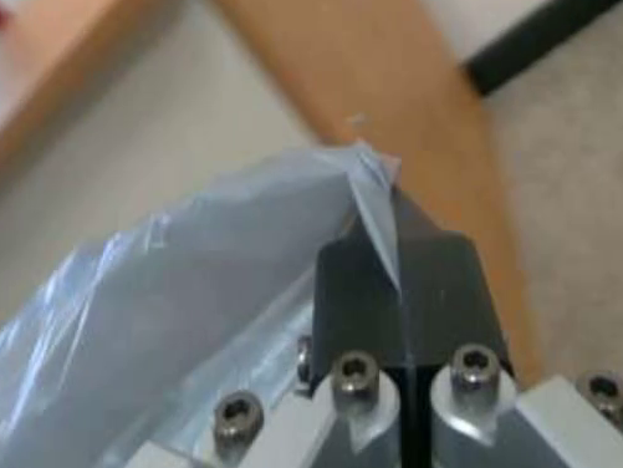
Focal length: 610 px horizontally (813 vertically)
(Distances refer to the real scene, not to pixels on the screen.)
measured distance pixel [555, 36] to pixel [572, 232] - 21.5 cm
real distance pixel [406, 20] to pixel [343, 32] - 17.2 cm
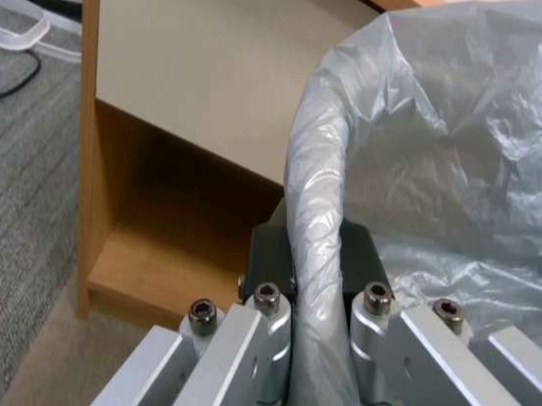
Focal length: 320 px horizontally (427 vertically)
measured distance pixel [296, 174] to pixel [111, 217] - 40.7 cm
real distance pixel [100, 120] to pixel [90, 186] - 5.7 cm
